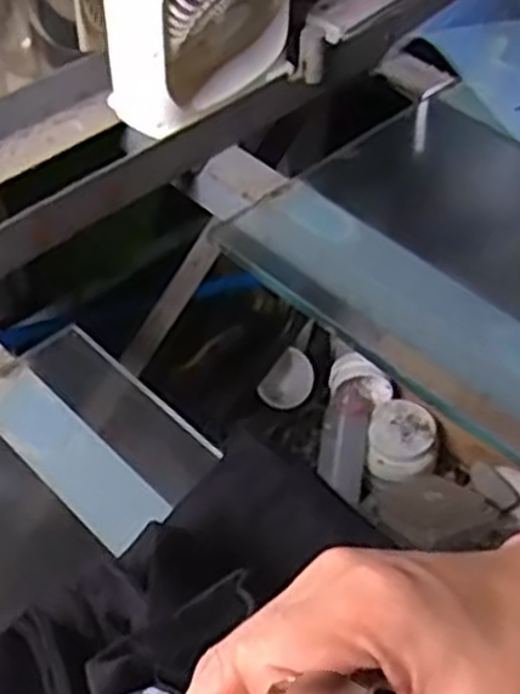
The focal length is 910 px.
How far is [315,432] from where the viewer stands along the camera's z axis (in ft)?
4.91

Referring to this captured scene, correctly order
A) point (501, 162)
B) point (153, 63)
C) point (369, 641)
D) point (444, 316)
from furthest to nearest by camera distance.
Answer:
point (501, 162)
point (153, 63)
point (444, 316)
point (369, 641)

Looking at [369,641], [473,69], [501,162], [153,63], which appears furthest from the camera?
[501,162]

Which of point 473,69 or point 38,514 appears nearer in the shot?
point 38,514

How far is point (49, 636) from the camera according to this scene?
44.8 centimetres

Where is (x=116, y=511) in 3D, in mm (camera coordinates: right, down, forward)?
(-97, 111, 621)

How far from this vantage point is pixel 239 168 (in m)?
0.86

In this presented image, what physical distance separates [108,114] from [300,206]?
23.5cm

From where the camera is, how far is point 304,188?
0.82 metres

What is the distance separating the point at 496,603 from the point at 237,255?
50.5 centimetres

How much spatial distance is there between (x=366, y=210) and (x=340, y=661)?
1.24 metres

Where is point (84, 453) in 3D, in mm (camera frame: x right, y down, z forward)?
(-125, 76, 654)

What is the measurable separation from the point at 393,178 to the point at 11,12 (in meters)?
0.65

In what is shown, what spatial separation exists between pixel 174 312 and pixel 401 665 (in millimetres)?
855

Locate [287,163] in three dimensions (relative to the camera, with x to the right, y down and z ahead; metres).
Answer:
(0.048, -0.319, 1.583)

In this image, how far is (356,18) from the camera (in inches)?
37.55

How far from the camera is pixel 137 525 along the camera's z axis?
61.3cm

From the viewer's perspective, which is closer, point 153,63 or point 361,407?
point 153,63

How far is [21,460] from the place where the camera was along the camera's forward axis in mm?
652

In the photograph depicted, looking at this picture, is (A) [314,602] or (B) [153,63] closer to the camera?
(A) [314,602]

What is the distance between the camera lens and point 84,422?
0.67 metres

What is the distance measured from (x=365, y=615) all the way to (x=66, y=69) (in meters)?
0.78

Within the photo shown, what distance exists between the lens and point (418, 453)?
1383 mm
